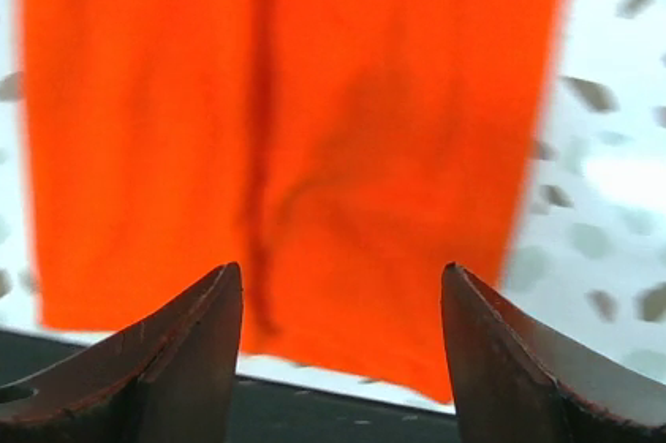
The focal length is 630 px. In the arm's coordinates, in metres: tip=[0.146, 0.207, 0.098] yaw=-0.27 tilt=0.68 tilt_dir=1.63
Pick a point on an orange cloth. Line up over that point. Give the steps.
Orange cloth: at (290, 22)
Going straight down, the gripper lands at: (400, 205)
Error right in the picture ≈ -0.040 m
Error up in the picture ≈ 0.065 m
Picture right, in the arm's axes = (cos(yaw), sin(yaw)) = (cos(-0.27), sin(-0.27)) = (0.964, -0.267)
Picture up, in the arm's axes = (-sin(yaw), cos(yaw)) = (0.267, 0.964)
Move = error right * picture right + error up * picture up = -0.040 * (0.964, -0.267) + 0.065 * (0.267, 0.964) = (-0.021, 0.073) m
New position = tip + move = (0.146, 0.207) + (-0.021, 0.073) = (0.125, 0.280) m
Distance to move = sqrt((-0.021)^2 + 0.073^2) = 0.076 m
Lined up before moving (within 0.02 m)? 0.076 >= 0.02, so no
